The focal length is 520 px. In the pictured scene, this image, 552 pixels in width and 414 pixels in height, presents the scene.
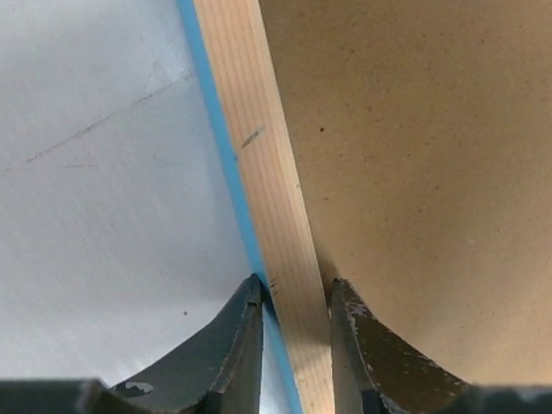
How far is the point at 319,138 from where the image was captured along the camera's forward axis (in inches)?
5.29

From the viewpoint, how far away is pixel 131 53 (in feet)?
0.415

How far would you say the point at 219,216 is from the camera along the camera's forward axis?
14.4cm

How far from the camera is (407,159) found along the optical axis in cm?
14.3

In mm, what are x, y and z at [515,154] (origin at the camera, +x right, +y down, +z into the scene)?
(72, -16, 152)

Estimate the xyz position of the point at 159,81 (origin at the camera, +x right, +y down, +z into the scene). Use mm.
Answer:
(-28, -31, 130)

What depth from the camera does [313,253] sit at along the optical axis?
0.137 m

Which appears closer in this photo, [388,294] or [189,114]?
[189,114]

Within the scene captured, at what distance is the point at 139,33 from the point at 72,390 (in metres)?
0.108

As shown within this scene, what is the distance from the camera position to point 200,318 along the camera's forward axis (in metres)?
0.151

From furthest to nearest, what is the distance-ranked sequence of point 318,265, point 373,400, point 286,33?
point 318,265 > point 286,33 > point 373,400

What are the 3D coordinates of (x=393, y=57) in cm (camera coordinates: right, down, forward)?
(3.0, -3.8, 13.3)

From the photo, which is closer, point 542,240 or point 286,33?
point 286,33

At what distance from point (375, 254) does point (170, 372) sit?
8.4 cm

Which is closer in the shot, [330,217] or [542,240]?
[330,217]

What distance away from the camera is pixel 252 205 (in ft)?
0.416

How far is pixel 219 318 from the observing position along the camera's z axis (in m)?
0.108

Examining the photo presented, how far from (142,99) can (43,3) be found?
29 millimetres

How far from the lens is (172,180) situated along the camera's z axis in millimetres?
138

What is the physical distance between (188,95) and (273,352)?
77 mm

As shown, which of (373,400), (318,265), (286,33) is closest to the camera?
(373,400)

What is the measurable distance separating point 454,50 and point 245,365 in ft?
0.328

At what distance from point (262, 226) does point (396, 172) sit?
4.2 cm
